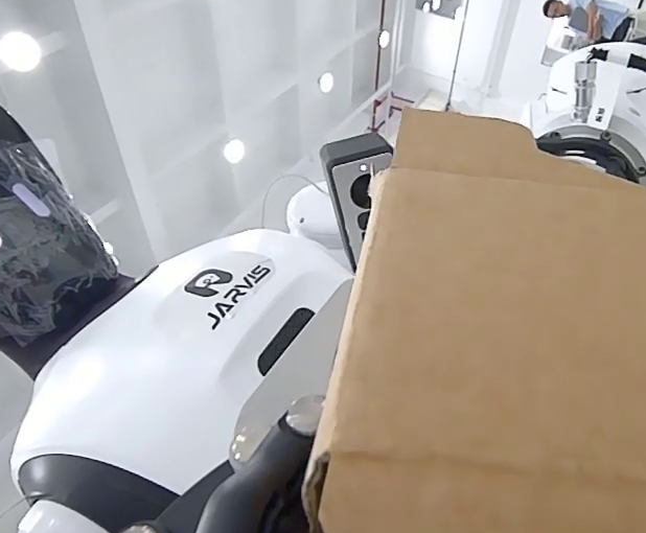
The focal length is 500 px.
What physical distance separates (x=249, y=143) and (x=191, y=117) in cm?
67.0

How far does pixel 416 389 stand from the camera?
74 millimetres

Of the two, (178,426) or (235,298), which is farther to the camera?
(235,298)

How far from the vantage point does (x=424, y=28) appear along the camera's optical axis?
6.355m

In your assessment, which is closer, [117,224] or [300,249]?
[300,249]

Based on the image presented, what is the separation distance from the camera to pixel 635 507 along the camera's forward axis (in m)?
0.058

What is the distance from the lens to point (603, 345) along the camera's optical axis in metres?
0.077

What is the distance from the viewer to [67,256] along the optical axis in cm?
48.4

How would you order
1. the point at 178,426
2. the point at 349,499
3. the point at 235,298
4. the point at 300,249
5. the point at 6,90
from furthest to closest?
the point at 6,90, the point at 300,249, the point at 235,298, the point at 178,426, the point at 349,499

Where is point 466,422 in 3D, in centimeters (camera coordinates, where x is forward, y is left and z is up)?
(6.9, -2.0, -2.2)

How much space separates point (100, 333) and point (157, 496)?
13.5cm

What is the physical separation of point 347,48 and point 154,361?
19.153 ft

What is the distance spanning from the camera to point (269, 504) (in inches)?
2.93

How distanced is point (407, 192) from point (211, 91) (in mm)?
4651

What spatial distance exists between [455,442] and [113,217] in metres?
4.255

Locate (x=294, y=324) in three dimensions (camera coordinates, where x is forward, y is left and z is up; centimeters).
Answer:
(38.9, 2.3, -4.3)

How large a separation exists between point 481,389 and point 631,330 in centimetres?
3.1

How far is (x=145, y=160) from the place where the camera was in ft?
13.562

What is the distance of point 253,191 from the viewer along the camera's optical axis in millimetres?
5123

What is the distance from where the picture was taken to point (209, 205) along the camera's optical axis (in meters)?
4.750

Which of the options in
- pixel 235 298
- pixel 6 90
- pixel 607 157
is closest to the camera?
pixel 607 157

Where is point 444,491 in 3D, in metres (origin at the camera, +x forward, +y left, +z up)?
(0.063, -0.015, -0.029)

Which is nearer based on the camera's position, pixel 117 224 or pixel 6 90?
pixel 6 90
